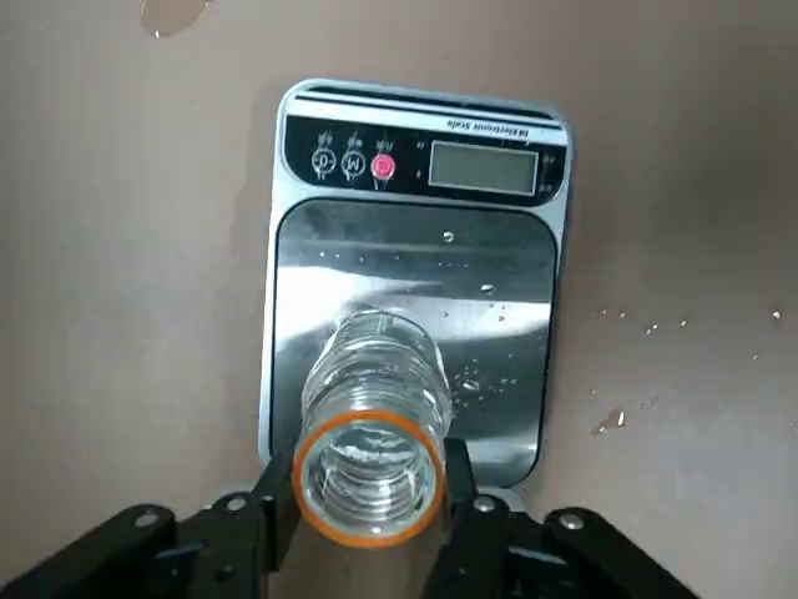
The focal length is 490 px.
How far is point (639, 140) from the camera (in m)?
0.26
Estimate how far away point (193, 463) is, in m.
0.27
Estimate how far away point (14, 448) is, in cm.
25.8
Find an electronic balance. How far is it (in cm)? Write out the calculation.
Location: (419, 202)
Opposite edges: (268, 266), (553, 299)
Size in pixels = sqrt((553 - 268)^2 + (299 - 266)^2) = 287 px
Real size: about 14.7 cm
Depth = focal length * real size / size in pixels = 490 * 14.7 / 287 = 25.1 cm
